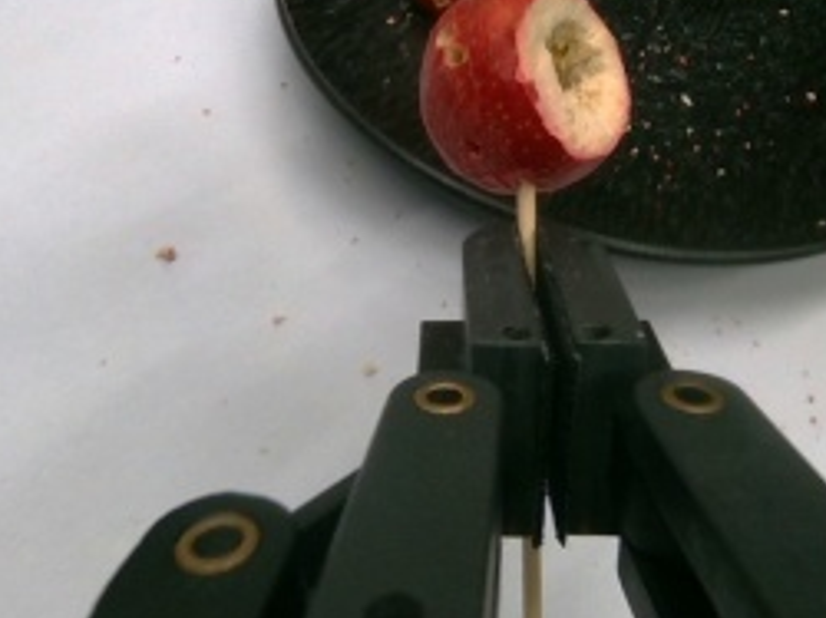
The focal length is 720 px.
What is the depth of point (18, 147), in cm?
18.3
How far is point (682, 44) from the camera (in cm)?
22.9
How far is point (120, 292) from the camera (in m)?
0.16
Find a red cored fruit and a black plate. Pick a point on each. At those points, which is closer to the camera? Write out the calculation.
Red cored fruit: pixel (523, 80), depth ≈ 7.9 cm
Black plate: pixel (784, 150), depth ≈ 20.1 cm
Comparison: 7.9 < 20.1
Closer: red cored fruit
